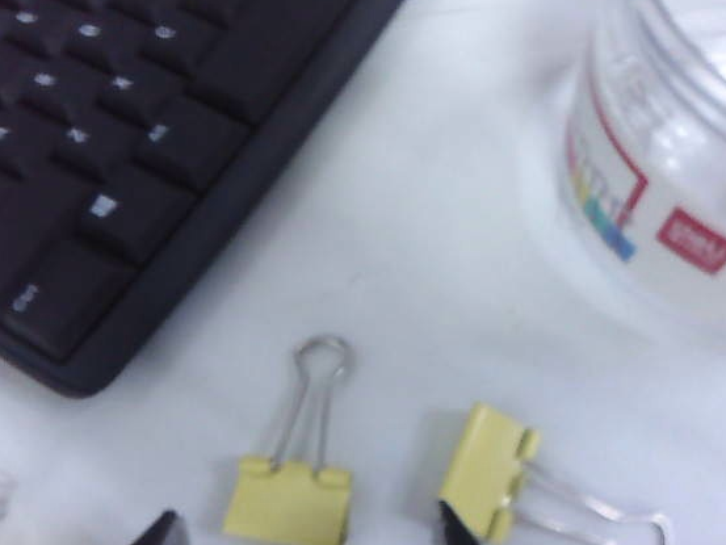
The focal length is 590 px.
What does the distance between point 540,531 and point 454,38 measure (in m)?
0.143

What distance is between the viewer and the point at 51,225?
0.150 metres

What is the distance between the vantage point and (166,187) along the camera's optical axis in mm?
153

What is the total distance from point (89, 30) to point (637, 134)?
14.8cm

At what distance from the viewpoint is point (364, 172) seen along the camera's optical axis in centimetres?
17.3

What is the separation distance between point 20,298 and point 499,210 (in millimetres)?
122

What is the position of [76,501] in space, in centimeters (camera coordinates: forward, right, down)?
(14.3, -6.8, 5.5)

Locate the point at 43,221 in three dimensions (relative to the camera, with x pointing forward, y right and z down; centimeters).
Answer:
(15.0, -8.0, -1.3)

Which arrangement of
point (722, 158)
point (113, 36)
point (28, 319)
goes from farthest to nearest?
point (113, 36), point (28, 319), point (722, 158)

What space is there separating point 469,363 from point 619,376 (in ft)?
0.114

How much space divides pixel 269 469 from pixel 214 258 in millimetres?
62

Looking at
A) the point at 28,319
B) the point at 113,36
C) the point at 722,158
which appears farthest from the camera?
the point at 113,36

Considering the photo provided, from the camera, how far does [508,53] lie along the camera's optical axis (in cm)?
18.4

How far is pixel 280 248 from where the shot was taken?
0.544 ft

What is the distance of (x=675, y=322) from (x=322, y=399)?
0.087 m

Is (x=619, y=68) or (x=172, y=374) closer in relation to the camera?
(x=619, y=68)

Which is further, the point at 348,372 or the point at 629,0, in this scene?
the point at 348,372

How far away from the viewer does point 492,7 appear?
0.193 meters

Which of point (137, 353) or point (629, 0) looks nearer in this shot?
point (629, 0)

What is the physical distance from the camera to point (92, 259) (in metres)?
0.146

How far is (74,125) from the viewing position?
0.526 ft

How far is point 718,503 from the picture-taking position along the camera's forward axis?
0.127 meters

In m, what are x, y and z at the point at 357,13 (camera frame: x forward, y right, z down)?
(0.178, -0.002, -0.076)
